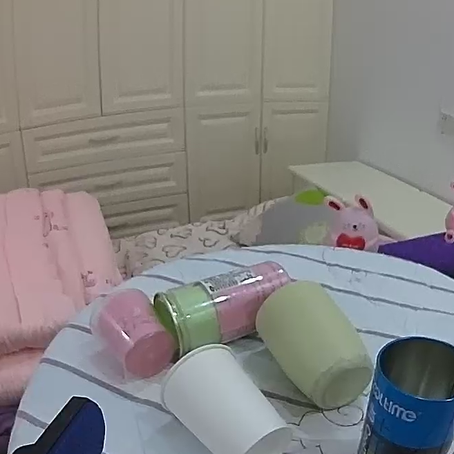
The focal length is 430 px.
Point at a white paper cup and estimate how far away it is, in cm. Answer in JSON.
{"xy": [223, 418], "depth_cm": 28.3}
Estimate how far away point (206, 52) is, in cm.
179.6
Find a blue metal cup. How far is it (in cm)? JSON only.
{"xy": [414, 418], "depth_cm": 23.0}
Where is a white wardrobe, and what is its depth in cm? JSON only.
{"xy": [106, 30], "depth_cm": 155.4}
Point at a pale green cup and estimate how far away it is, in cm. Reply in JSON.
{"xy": [311, 345], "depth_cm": 35.0}
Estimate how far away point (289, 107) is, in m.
2.100
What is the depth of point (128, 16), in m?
1.560
